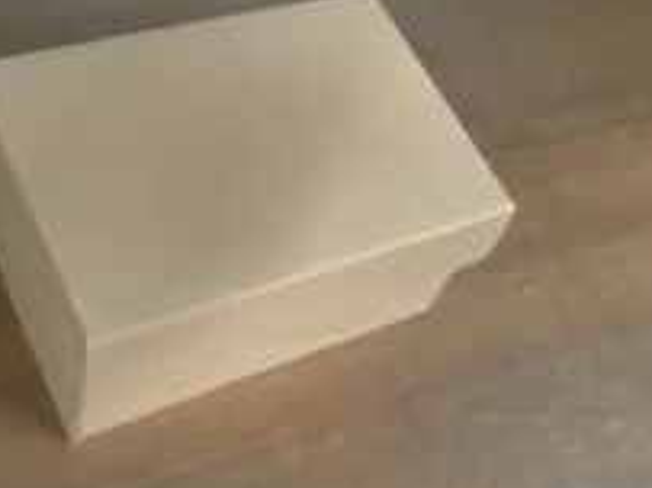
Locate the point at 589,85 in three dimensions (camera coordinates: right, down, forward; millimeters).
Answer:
(170, -102, 668)

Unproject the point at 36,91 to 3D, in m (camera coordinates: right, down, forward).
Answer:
(-0.116, -0.062, 0.422)

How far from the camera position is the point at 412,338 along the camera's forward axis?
52.9cm

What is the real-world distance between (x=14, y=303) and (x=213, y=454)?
0.113 metres

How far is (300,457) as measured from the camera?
47.8cm

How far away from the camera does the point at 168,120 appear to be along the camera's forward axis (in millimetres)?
431

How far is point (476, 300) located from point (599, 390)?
0.079 meters

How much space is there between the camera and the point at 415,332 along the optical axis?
0.532 metres

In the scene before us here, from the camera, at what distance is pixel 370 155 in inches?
17.68

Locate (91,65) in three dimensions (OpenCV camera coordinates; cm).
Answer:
(-9.8, -7.5, 43.7)

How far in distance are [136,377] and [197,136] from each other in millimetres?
101

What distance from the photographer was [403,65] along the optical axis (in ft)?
1.591

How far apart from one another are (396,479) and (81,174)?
0.665 feet

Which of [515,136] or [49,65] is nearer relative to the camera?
[49,65]

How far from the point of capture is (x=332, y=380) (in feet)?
1.654

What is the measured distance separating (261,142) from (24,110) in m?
0.096

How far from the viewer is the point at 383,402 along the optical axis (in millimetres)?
505

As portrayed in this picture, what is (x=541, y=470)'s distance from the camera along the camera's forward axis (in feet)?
1.670

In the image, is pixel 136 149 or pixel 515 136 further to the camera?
pixel 515 136

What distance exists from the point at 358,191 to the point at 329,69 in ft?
0.218
